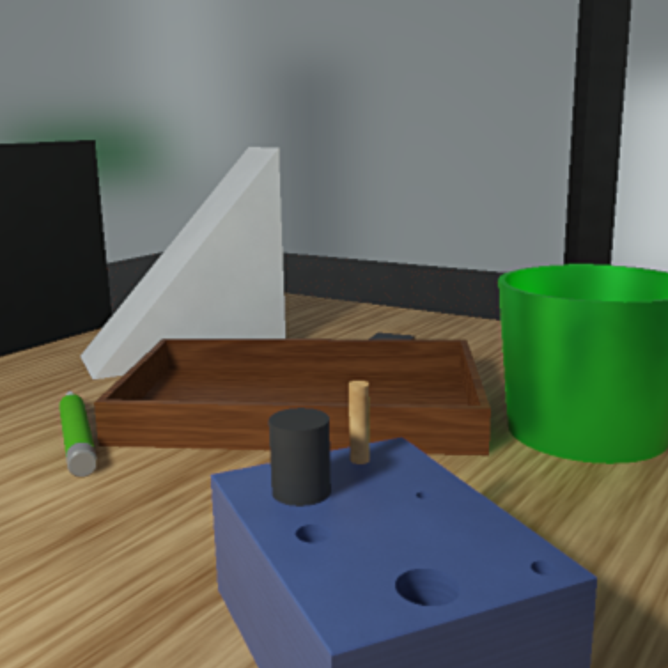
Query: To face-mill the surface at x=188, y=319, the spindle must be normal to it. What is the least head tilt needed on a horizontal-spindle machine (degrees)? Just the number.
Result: 0
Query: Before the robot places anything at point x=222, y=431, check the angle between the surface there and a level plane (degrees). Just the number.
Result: 90
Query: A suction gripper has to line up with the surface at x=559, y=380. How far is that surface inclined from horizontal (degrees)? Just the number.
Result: 84
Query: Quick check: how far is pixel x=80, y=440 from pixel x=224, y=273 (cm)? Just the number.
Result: 20.0
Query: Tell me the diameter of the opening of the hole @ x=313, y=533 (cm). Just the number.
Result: 1.1
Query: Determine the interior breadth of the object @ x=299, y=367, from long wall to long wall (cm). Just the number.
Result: 12.0
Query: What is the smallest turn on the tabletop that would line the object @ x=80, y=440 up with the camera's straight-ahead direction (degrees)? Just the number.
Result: 22
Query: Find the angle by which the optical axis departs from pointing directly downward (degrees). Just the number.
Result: 75
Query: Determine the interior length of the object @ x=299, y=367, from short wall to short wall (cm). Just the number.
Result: 20.2
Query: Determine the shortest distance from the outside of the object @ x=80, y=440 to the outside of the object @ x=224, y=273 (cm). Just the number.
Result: 4.7
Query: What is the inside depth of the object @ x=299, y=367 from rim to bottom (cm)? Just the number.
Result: 2.1
